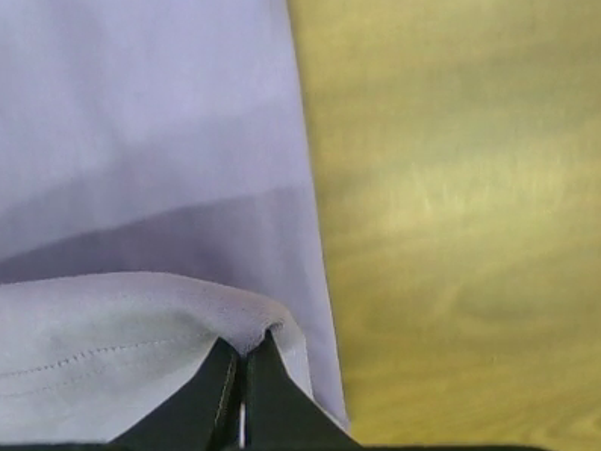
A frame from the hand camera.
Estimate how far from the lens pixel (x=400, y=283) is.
Approximately 21.9 cm

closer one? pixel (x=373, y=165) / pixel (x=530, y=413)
Pixel (x=373, y=165)

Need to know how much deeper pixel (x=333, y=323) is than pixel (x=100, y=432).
Approximately 3.9 cm

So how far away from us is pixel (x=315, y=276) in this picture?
Approximately 21.0 cm

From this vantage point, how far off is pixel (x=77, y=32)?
Approximately 17.5 cm

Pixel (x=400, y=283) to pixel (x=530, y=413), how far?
Approximately 8.3 cm

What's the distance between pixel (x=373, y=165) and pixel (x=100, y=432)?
Approximately 12.5 cm

